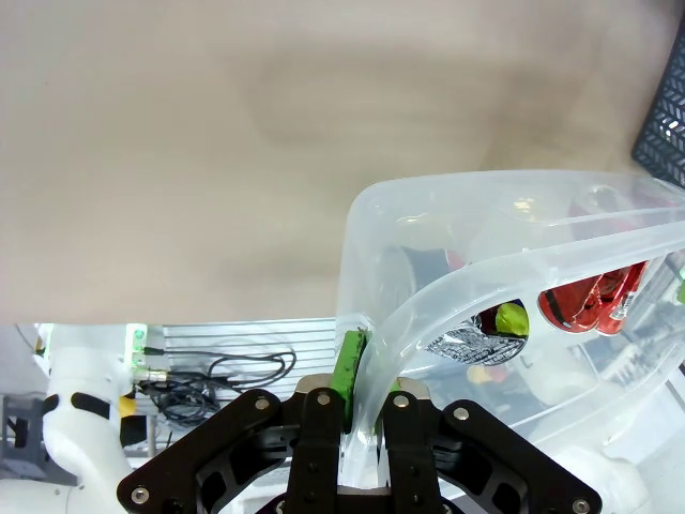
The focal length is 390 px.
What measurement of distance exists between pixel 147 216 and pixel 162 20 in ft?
0.552

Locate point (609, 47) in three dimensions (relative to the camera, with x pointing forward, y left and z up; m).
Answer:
(0.302, -0.290, 0.233)

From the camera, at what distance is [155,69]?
0.766 feet

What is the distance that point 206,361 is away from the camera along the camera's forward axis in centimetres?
67.1

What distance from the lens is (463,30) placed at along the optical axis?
27.1 centimetres

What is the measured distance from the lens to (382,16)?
251 millimetres

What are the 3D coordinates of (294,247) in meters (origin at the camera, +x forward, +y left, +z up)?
(0.382, 0.047, 0.015)

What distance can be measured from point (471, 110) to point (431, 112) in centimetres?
4.2

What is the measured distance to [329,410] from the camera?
4.17 inches

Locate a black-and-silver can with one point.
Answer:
[468, 341]

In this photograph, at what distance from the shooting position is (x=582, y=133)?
375 millimetres

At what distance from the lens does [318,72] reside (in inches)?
10.68

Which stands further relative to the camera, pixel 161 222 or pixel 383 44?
pixel 161 222

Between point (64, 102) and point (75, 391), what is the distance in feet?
1.192

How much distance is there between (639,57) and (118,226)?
595 mm

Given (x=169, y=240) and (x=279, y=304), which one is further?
(x=279, y=304)

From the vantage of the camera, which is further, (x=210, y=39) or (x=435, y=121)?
(x=435, y=121)

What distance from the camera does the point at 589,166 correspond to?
0.414m
